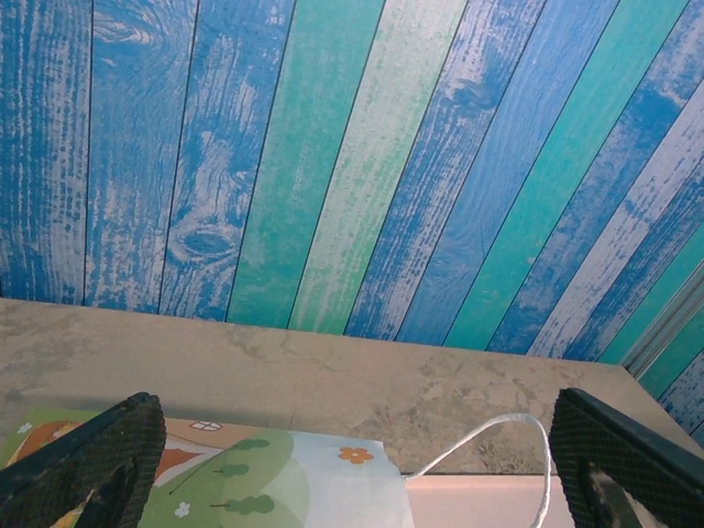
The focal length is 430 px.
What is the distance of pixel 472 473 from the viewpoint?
0.530 metres

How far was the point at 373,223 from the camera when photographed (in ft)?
2.040

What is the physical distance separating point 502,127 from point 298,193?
29.2 centimetres

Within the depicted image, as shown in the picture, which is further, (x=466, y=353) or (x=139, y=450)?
(x=466, y=353)

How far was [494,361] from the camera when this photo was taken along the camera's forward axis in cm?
75.4

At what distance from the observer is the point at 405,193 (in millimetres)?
608

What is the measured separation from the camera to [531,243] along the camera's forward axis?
70.1 centimetres

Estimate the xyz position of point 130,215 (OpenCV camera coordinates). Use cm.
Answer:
(-28.1, -6.2, 53.7)

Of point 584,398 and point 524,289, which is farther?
point 524,289

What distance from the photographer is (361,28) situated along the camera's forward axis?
48.6cm

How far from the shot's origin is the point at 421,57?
0.518 metres

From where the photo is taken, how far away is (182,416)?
47.1 centimetres

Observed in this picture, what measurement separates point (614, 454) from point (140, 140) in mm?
544

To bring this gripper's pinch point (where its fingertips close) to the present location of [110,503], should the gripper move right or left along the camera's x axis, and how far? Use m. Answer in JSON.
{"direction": "left", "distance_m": 0.047}

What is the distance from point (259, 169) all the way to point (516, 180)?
0.372 m

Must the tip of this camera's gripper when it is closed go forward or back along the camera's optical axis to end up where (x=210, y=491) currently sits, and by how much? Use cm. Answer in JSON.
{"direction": "forward", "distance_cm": 16.2}

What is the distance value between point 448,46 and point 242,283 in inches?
16.30

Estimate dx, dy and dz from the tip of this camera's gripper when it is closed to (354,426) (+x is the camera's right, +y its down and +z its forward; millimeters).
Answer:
(0, 169, 440)

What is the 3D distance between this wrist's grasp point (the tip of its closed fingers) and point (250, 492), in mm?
204

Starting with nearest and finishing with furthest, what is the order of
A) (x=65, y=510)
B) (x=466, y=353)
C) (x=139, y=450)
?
(x=65, y=510), (x=139, y=450), (x=466, y=353)

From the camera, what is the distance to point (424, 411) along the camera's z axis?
1.947ft

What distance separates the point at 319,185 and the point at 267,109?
0.382 ft

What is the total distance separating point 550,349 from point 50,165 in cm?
86.7

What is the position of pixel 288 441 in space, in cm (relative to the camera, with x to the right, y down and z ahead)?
(-4.7, 12.8, 30.8)

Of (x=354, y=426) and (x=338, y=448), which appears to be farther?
(x=354, y=426)

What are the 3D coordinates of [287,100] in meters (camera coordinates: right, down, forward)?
(-0.079, -0.195, 0.510)

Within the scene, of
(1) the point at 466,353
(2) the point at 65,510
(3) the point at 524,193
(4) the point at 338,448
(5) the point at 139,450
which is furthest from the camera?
(1) the point at 466,353
